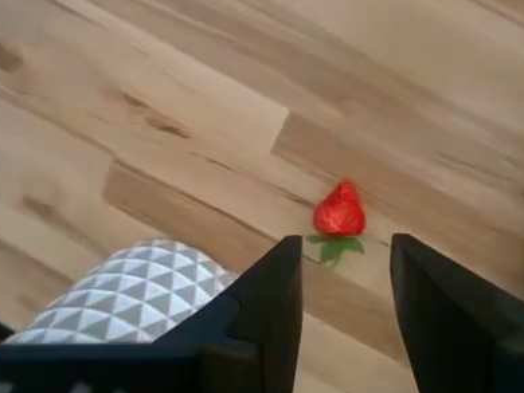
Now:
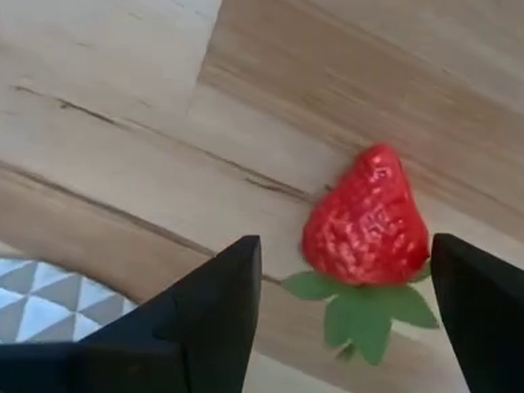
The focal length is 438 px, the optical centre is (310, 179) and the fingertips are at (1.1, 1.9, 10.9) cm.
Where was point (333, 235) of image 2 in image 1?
[325, 218]
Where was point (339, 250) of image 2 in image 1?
[327, 224]
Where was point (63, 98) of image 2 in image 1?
[212, 158]
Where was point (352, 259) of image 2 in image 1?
[332, 227]
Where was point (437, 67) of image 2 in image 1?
[369, 152]
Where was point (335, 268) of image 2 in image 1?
[325, 230]
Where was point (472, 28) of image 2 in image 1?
[380, 138]
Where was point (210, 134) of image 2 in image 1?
[274, 176]
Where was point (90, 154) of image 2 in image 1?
[217, 184]
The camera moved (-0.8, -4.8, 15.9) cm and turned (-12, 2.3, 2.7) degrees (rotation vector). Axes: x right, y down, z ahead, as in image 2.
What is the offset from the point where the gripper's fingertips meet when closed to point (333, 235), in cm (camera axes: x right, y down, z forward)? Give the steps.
In image 1: (325, 218)
Lens distortion: small
Corrected for the turn = (325, 218) rotated by (12, -2.3, -2.7) degrees = (307, 126)
Disparity in y = 126 − 235 = -109 px
Pixels from centre = 126 − 179 = -53 px
Depth = (focal length × move down − pixels from centre × move ahead) ÷ disparity = (438 × (-4.8) − (-53) × 15.9) ÷ (-109) = (-2102.4 − (-842.7)) ÷ (-109) = -1259.7 ÷ (-109) = 11.6 cm
Right of the camera = (x − centre x) × depth ÷ focal length = (333 − 310) × 11.6 ÷ 438 = 0.6 cm
Down from the camera = (y − centre y) × depth ÷ focal length = (235 − 179) × 11.6 ÷ 438 = 1.5 cm
From the fingertips = (right, down, depth) − fingertips = (0.6, 1.5, 11.6) − (1.1, 1.9, 10.9) = (-0.5, -0.4, 0.7) cm
Is that point where the fingertips would close? maybe
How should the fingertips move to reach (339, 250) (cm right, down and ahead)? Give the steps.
In image 1: (327, 224)
Lens distortion: small
Corrected for the turn = (327, 224) rotated by (12, -2.3, -2.7) degrees = (309, 132)
Disparity in y = 132 − 250 = -118 px
Pixels from centre = 132 − 179 = -47 px
Depth = (focal length × move down − pixels from centre × move ahead) ÷ disparity = (438 × (-4.8) − (-47) × 15.9) ÷ (-118) = (-2102.4 − (-747.3)) ÷ (-118) = -1355.1 ÷ (-118) = 11.5 cm
Right of the camera = (x − centre x) × depth ÷ focal length = (339 − 310) × 11.5 ÷ 438 = 0.8 cm
Down from the camera = (y − centre y) × depth ÷ focal length = (250 − 179) × 11.5 ÷ 438 = 1.9 cm
From the fingertips = (right, down, depth) − fingertips = (0.8, 1.9, 11.5) − (1.1, 1.9, 10.9) = (-0.3, 0.0, 0.6) cm
Is that point where the fingertips would close? yes
